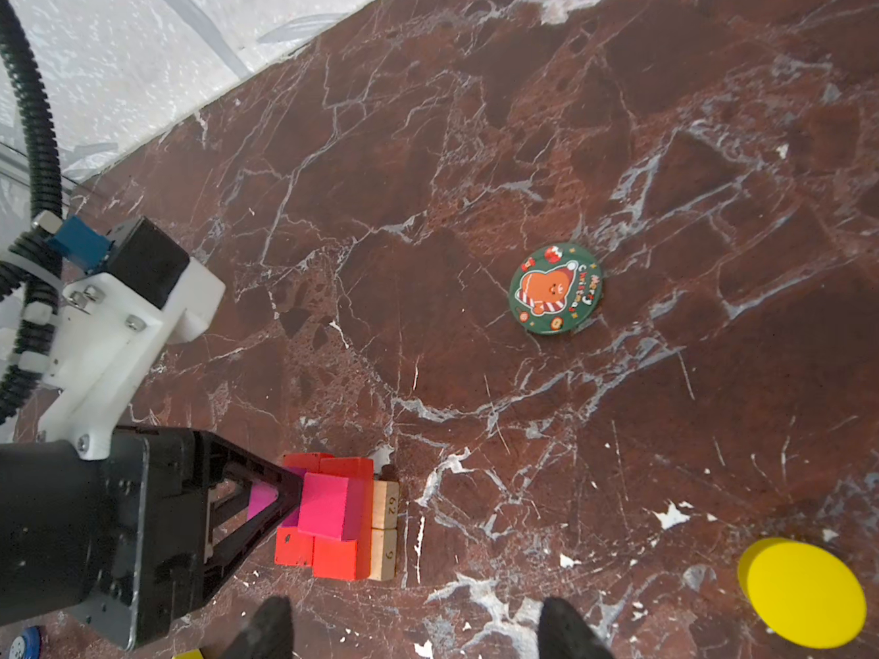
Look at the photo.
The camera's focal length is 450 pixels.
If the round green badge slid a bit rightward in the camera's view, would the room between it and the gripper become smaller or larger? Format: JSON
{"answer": "larger"}
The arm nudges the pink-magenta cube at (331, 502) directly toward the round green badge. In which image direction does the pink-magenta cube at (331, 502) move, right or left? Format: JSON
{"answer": "right"}
